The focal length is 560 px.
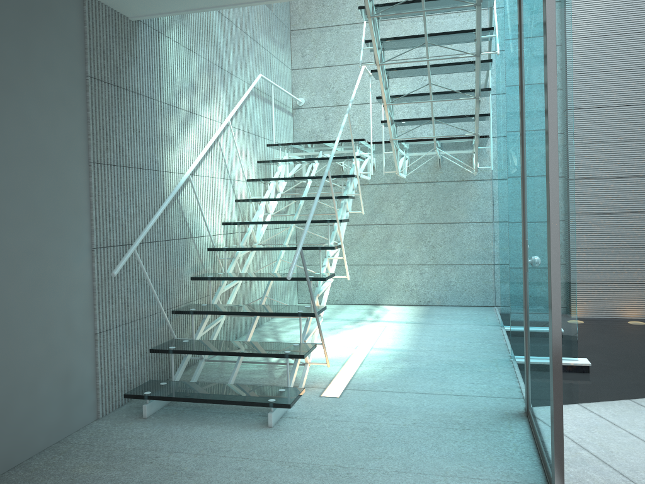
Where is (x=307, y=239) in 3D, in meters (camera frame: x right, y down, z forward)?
(-0.16, 0.18, 5.77)

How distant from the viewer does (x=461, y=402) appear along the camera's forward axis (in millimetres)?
2737

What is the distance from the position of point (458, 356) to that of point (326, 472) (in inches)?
69.8

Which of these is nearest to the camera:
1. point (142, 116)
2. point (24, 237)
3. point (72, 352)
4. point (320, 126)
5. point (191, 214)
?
point (24, 237)

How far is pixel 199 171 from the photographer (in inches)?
145

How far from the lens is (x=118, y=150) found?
9.26ft

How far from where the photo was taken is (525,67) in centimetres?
235

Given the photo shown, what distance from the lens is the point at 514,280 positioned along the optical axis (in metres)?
3.16

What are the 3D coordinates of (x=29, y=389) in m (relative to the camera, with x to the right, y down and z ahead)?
(-1.17, 0.67, 2.24)

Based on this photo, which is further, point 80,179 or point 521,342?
point 521,342

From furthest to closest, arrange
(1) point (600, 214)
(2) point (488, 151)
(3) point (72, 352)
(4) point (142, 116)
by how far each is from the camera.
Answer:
(2) point (488, 151), (1) point (600, 214), (4) point (142, 116), (3) point (72, 352)

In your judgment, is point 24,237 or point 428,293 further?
point 428,293

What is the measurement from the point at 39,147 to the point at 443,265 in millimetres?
3972

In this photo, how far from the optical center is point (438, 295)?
546 centimetres

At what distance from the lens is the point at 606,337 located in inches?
167

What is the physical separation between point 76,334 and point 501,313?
3135 millimetres

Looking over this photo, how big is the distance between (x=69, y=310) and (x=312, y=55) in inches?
157

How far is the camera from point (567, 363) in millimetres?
3369

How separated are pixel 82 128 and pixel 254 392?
1.47 meters

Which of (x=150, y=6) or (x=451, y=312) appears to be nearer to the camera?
(x=150, y=6)

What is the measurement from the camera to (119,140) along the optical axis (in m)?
2.85

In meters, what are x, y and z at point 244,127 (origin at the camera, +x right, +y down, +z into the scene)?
(-0.63, -0.76, 4.49)

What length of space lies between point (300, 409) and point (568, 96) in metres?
2.41
